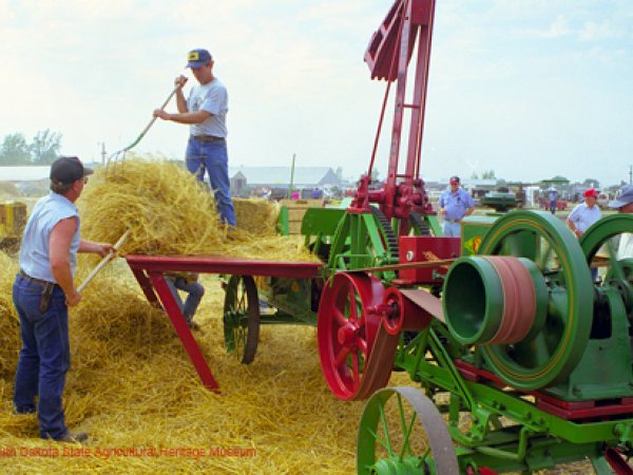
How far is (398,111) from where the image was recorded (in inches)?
174

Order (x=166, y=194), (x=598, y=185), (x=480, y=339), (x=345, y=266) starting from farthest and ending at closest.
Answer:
(x=598, y=185), (x=166, y=194), (x=345, y=266), (x=480, y=339)

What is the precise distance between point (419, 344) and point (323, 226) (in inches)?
73.5

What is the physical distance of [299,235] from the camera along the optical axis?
19.9 feet

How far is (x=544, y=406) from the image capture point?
98.3 inches

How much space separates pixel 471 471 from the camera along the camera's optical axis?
2.79 m

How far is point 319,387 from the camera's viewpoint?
524cm

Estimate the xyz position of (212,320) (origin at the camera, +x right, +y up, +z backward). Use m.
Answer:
(-1.26, -1.00, -7.64)

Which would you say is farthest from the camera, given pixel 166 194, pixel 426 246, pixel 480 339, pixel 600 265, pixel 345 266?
pixel 166 194

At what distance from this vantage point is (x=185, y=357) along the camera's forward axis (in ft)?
18.2

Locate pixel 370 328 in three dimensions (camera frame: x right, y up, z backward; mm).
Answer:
(312, -524, -3617)

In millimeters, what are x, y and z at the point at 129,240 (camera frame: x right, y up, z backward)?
(-1446, -20, -4863)

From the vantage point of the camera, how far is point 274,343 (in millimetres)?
6977

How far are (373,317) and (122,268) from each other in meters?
3.33

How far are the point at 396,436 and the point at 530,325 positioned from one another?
2.23m

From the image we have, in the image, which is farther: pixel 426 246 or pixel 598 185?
pixel 598 185

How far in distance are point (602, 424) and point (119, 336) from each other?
4273 millimetres

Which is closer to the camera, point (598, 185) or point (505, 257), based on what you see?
point (505, 257)

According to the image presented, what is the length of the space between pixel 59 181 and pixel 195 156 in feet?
7.09

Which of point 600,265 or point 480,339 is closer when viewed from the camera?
point 480,339

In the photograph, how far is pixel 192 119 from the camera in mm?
5617

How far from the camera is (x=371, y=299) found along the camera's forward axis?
12.0ft

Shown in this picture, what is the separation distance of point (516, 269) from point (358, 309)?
165 centimetres
